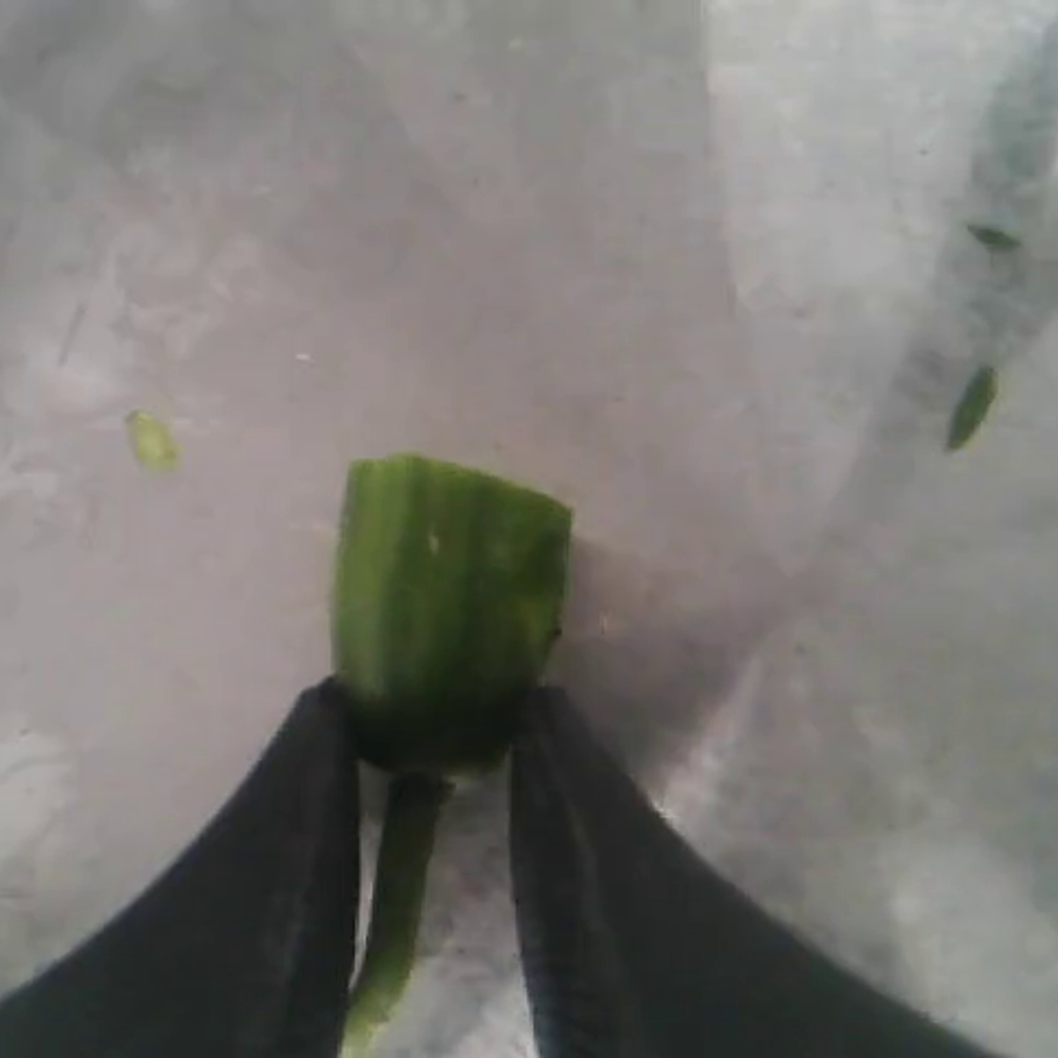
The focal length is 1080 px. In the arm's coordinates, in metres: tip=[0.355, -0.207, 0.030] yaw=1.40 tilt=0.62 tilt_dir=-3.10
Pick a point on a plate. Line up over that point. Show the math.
Plate: pixel (47, 331)
Going straight down, the gripper lands at: (443, 767)
Error right in the picture ≈ -0.053 m
Error up in the picture ≈ 0.056 m
Picture right, in the arm's axes = (cos(yaw), sin(yaw)) = (cos(1.40), sin(1.40)) = (0.170, 0.985)
Picture up, in the arm's axes = (-sin(yaw), cos(yaw)) = (-0.985, 0.170)
Move = error right × picture right + error up × picture up = -0.053 × (0.170, 0.985) + 0.056 × (-0.985, 0.170) = (-0.064, -0.043) m
Target = tip + move = (0.355, -0.207) + (-0.064, -0.043) = (0.291, -0.250) m
Distance to move = √((-0.064)² + (-0.043)²) = 0.077 m
Lined up already (within 0.02 m)? 0.077 ≥ 0.02, so no
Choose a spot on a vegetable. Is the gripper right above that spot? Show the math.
Vegetable: pixel (450, 598)
Going straight down, the gripper lands at: (443, 767)
Error right in the picture ≈ 0.003 m
Error up in the picture ≈ 0.017 m
Picture right, in the arm's axes = (cos(yaw), sin(yaw)) = (cos(1.40), sin(1.40)) = (0.170, 0.985)
Picture up, in the arm's axes = (-sin(yaw), cos(yaw)) = (-0.985, 0.170)
Move = error right × picture right + error up × picture up = 0.003 × (0.170, 0.985) + 0.017 × (-0.985, 0.170) = (-0.016, 0.006) m
Target = tip + move = (0.355, -0.207) + (-0.016, 0.006) = (0.339, -0.201) m
Distance to move = √((-0.016)² + 0.006²) = 0.017 m
Lined up (within 0.02 m)? 0.017 < 0.02, so yes
